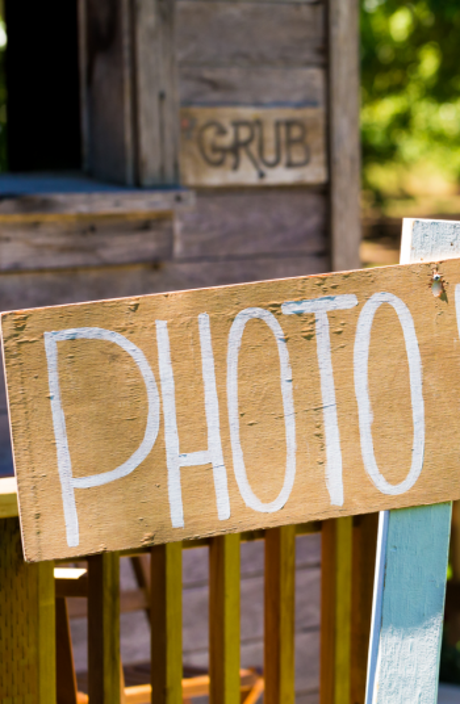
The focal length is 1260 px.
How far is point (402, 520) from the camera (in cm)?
174.9
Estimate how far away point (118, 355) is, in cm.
163.8
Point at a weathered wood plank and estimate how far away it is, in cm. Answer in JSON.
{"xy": [413, 550], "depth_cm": 175.0}
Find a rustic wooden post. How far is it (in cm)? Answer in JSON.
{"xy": [166, 624], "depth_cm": 182.8}
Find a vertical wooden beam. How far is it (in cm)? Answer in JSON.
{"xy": [335, 611], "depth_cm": 196.1}
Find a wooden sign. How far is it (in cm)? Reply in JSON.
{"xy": [253, 146], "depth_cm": 316.5}
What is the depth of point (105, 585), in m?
1.806
